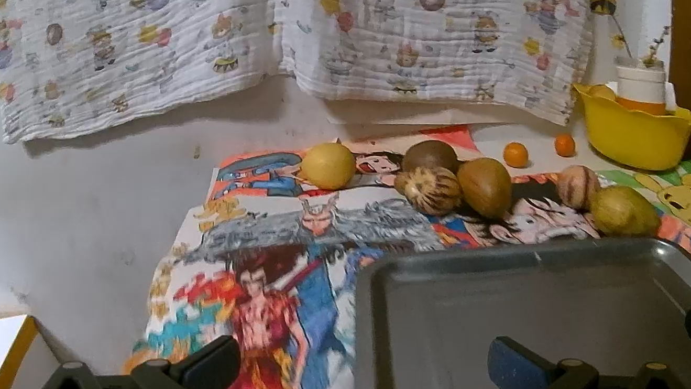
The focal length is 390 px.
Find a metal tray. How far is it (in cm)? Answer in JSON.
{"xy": [609, 303], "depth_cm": 25.8}
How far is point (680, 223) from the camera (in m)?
0.316
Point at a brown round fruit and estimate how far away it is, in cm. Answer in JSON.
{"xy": [484, 178], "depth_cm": 36.9}
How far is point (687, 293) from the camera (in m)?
0.249
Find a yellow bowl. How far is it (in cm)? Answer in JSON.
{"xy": [641, 140], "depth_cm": 43.7}
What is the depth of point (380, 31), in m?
0.463
